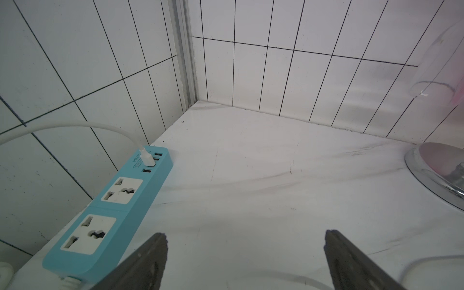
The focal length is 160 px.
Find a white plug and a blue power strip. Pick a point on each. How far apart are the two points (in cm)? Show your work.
White plug: pixel (145, 156), depth ≈ 24.5 cm
Blue power strip: pixel (86, 254), depth ≈ 15.7 cm
Difference across the image ≈ 8.3 cm
Depth difference = 24.5 − 15.7 = 8.8 cm
Straight-line distance = √(difference across the image² + depth difference²) = √(8.3² + 8.8²) = 12.1 cm
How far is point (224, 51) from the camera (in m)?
0.40
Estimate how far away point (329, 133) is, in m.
0.37
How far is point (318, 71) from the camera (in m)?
0.37
